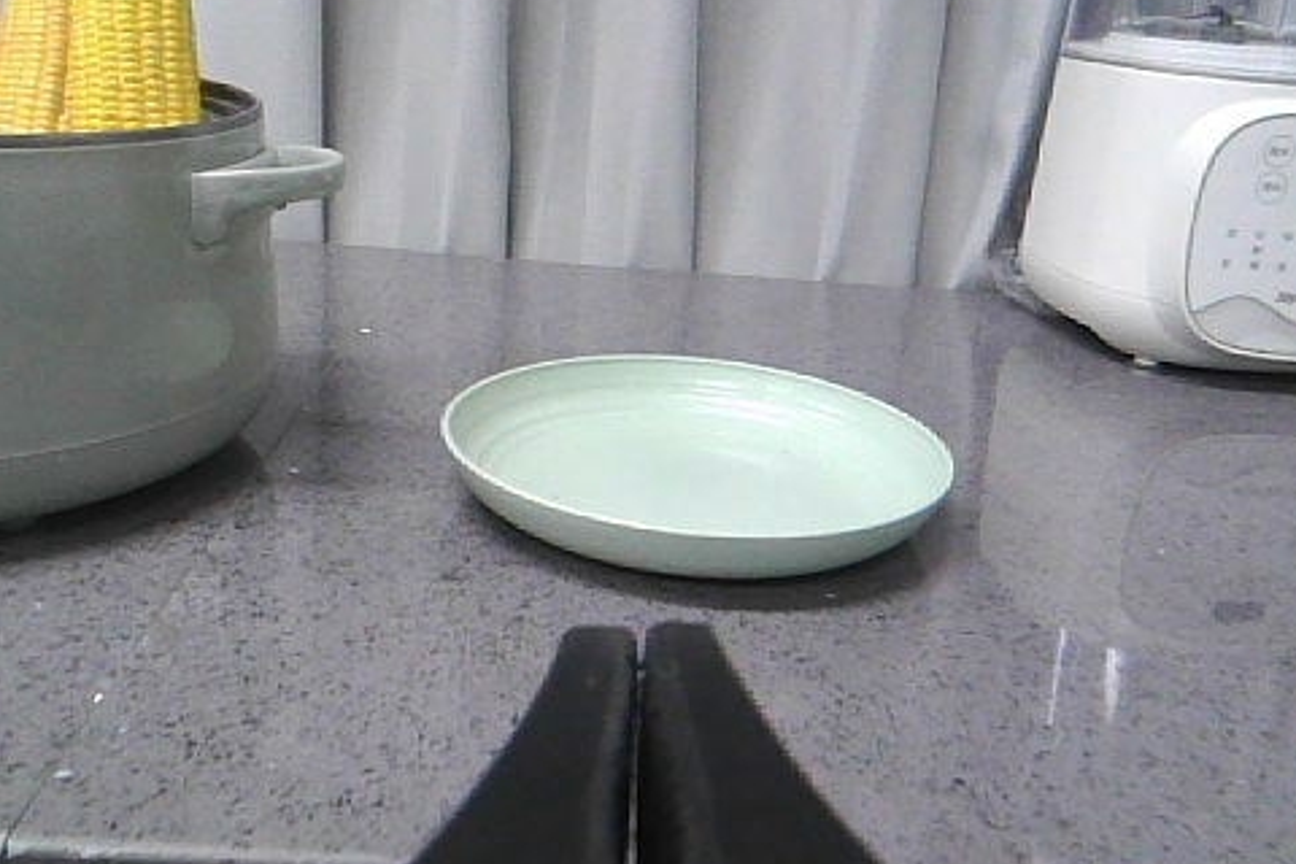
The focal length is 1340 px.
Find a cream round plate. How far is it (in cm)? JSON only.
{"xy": [679, 465], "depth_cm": 54.7}
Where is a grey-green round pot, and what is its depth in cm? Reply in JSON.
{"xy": [31, 322], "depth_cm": 41.2}
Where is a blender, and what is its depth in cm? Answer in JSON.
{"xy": [1248, 187], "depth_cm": 69.8}
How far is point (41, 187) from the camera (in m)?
0.407
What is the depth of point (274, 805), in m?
0.328
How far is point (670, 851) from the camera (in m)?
0.087
